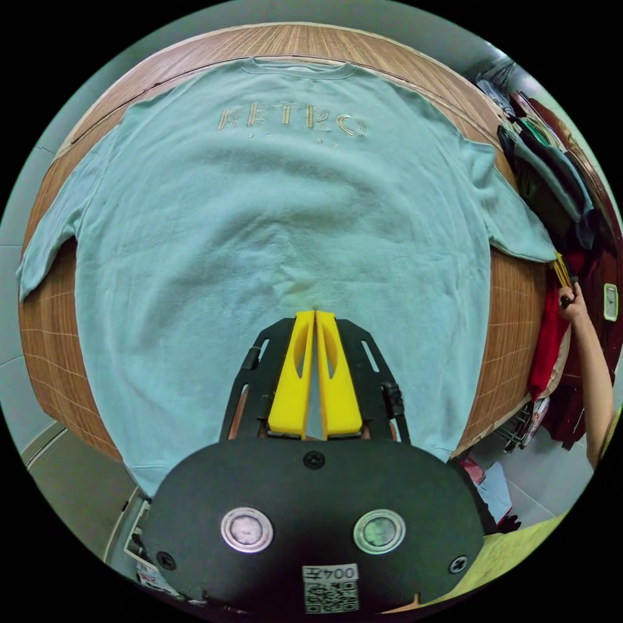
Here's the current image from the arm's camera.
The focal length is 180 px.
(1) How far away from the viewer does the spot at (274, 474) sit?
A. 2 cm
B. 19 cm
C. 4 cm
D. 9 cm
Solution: C. 4 cm
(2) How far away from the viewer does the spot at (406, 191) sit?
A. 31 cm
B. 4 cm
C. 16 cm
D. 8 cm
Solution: C. 16 cm
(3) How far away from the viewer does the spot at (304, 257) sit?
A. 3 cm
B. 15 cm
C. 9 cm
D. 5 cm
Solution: B. 15 cm
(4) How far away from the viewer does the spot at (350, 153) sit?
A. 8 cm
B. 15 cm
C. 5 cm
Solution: B. 15 cm
